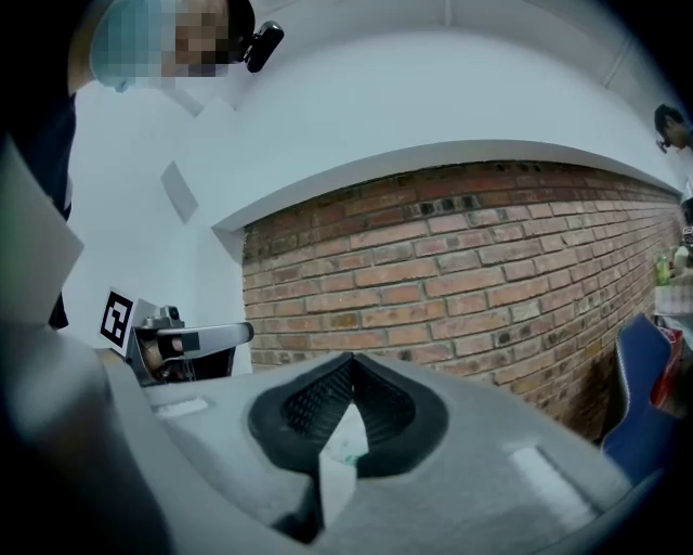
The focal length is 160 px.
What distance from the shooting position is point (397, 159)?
382 mm

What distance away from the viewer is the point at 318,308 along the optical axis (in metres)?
0.510

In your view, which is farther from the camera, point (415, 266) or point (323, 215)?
point (323, 215)

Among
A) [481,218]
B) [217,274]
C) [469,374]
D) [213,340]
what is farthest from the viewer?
[217,274]

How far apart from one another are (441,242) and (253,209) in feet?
2.022

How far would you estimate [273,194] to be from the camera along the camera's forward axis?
1.462 ft

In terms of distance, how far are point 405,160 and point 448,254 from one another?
28.9 cm

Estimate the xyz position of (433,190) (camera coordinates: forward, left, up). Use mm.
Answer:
(454, -266, 268)

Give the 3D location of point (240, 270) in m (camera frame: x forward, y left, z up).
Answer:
(0.630, 0.470, 0.017)

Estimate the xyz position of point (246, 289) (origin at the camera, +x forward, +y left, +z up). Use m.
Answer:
(0.613, 0.431, -0.065)

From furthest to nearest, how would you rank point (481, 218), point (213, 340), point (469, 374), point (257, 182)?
point (257, 182), point (481, 218), point (469, 374), point (213, 340)

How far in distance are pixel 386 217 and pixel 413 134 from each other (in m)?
0.247

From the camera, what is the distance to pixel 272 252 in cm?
59.6

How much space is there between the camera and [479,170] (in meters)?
0.414

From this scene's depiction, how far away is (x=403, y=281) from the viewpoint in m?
0.453

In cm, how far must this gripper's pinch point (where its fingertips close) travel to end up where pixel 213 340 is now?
13.5

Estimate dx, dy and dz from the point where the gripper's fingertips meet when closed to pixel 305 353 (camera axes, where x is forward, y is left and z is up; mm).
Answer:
(396, 139, -211)

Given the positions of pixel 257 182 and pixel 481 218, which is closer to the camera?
pixel 481 218

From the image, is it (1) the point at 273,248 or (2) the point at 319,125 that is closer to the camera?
(2) the point at 319,125

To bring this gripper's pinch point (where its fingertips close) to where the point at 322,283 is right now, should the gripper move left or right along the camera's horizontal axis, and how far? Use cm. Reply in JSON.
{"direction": "left", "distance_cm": 8.2}

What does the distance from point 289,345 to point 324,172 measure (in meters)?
0.554

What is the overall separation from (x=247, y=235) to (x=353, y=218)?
0.490 m

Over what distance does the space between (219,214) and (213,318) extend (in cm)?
39.0

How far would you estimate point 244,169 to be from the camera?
48.8 cm

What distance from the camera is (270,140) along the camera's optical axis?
477 millimetres

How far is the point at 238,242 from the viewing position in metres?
0.636

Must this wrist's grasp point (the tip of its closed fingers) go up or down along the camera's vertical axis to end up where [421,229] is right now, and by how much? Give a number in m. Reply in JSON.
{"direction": "up", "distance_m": 0.187}
